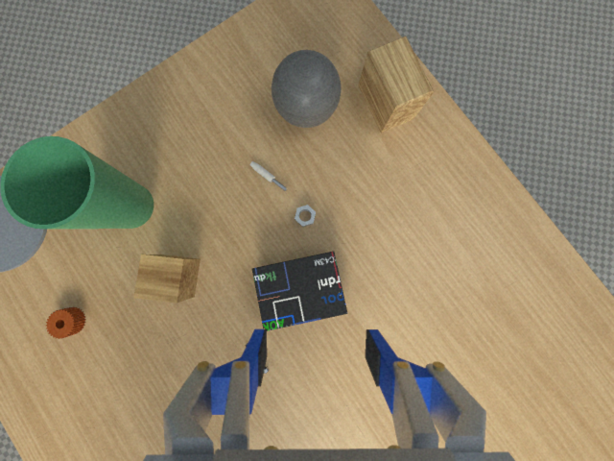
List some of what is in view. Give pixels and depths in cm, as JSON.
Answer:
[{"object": "nut", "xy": [305, 209], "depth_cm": 28.4}, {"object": "gear", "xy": [65, 323], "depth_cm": 26.8}, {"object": "box", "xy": [299, 291], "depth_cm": 25.1}, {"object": "ball", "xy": [306, 88], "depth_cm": 23.8}, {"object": "cube", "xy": [166, 278], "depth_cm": 24.7}, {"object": "block", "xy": [393, 84], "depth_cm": 24.9}]

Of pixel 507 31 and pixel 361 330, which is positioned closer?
pixel 361 330

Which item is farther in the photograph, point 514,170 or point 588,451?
point 514,170

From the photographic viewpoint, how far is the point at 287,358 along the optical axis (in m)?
0.277

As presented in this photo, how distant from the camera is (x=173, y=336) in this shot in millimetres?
280

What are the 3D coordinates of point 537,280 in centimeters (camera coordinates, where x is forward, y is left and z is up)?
(28.2, -23.3, -5.1)

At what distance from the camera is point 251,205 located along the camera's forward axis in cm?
29.2

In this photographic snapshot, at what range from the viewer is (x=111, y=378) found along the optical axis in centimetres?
27.6

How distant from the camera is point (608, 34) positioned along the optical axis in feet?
4.049

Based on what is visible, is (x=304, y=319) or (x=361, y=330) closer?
(x=304, y=319)

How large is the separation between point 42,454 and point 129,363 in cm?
11.6

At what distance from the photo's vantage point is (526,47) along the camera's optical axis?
123.1 centimetres

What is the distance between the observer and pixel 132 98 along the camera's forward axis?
0.305 m

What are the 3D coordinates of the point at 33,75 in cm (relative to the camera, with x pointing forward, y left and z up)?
(123.7, 121.3, 68.6)

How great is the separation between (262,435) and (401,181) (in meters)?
0.289

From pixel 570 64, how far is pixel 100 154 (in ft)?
5.823

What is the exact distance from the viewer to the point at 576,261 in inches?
11.17

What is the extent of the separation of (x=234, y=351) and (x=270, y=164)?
0.194 meters
